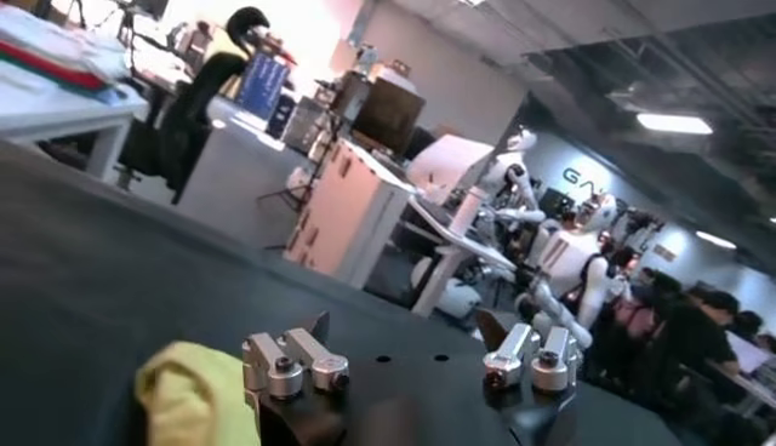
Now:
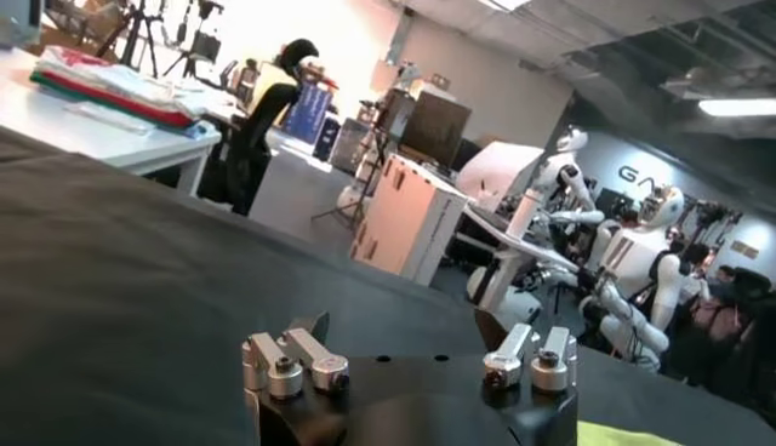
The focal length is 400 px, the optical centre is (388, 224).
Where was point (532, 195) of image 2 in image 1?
[477, 193]
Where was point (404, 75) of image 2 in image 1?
[363, 58]
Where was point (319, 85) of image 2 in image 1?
[276, 58]
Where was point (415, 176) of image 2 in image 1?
[361, 165]
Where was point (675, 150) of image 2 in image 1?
[614, 158]
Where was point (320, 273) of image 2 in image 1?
[231, 270]
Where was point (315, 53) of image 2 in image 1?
[266, 24]
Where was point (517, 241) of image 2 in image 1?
[459, 238]
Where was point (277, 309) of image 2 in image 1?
[164, 315]
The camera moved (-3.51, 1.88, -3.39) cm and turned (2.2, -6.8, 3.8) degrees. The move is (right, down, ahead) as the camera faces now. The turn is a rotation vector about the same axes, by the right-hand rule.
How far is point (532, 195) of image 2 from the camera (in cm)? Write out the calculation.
In image 1: (477, 193)
Lens distortion: small
Without the rotation = (477, 193) rotated by (-2.2, 6.8, -3.8) degrees = (526, 200)
Shift in x = 526 - 532 = -6 px, too small to triangulate
Estimated depth ~ 145.9 cm
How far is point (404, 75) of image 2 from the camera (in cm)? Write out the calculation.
In image 1: (363, 58)
Lens distortion: small
Without the rotation = (363, 58) rotated by (-2.2, 6.8, -3.8) degrees = (400, 76)
Shift in x = 400 - 404 = -4 px, too small to triangulate
Estimated depth ~ 380.0 cm
